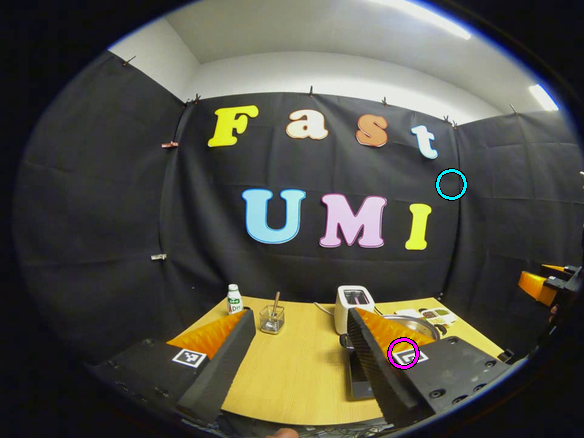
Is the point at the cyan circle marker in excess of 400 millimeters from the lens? yes
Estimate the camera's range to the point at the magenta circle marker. Its depth is about 57 millimeters.
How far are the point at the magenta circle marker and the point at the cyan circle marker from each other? 1395 millimeters or so.
